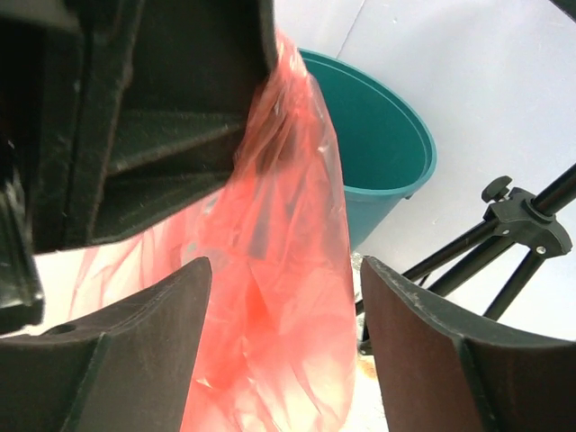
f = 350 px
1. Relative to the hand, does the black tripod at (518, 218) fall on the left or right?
Right, I think.
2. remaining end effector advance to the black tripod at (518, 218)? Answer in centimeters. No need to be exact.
9 centimeters in the pointing direction.
